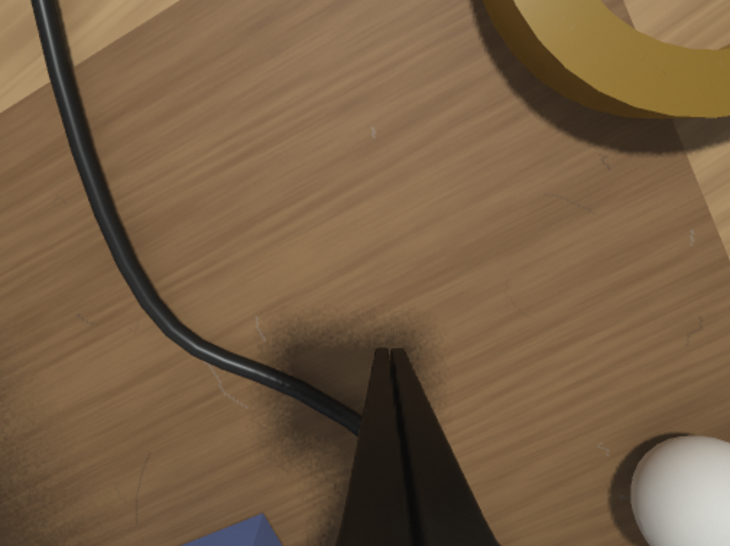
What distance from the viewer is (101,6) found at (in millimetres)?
141

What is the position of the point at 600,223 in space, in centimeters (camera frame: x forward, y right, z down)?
(15.3, 6.8, -1.5)

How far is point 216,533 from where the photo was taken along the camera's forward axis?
18.3 centimetres

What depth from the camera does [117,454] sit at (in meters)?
0.178

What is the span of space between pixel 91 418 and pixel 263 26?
135 mm

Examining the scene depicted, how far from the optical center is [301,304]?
162mm

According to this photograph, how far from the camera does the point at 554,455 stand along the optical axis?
17.4 centimetres

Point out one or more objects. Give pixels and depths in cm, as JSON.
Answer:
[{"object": "bulb", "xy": [724, 509], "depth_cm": 13.8}]

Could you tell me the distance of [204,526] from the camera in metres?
0.185

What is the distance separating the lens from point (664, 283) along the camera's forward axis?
15.7 centimetres

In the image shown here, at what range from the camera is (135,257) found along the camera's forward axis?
157mm

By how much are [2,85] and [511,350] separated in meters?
0.168

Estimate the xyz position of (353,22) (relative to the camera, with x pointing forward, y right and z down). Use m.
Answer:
(0.140, -0.003, -0.068)
